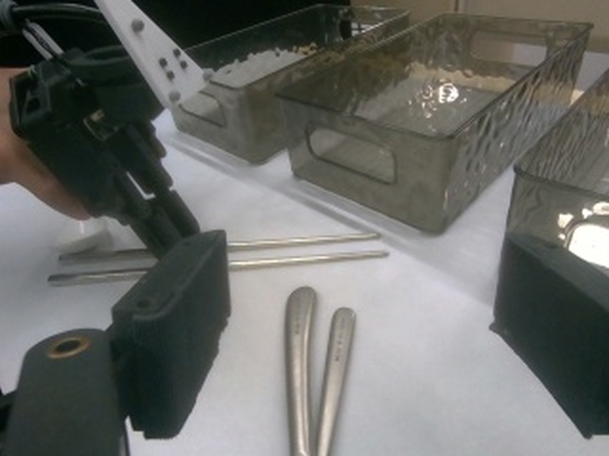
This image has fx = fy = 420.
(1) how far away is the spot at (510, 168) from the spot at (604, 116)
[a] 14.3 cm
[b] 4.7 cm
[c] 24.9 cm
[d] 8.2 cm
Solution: [d]
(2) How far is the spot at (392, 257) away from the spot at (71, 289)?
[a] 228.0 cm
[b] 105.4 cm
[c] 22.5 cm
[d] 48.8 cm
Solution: [c]
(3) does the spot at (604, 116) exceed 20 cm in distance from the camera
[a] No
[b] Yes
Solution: [b]
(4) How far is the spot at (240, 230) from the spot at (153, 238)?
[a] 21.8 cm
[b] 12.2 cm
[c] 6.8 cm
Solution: [c]
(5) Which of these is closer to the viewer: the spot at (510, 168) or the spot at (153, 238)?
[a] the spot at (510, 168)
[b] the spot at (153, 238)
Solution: [b]
